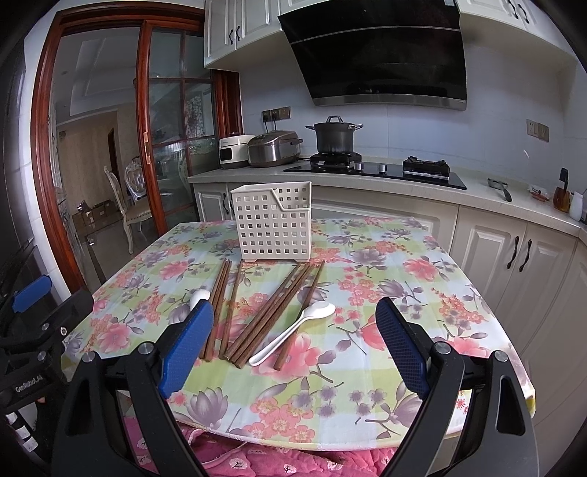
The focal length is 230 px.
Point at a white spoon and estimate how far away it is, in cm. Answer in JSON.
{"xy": [321, 308], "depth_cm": 30.6}
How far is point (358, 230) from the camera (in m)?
0.588
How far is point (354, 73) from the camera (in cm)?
92.9
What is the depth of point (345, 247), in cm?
50.6
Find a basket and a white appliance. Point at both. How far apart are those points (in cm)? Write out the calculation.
Basket: pixel (272, 214), depth ≈ 41.8 cm
White appliance: pixel (233, 148), depth ≈ 136.4 cm
Gap in the image plane ≈ 67.6 cm
Depth gap = 136.4 - 41.8 = 94.6 cm
Distance = √(gap in the image plane² + depth gap²) = √(67.6² + 94.6²) = 116.3 cm
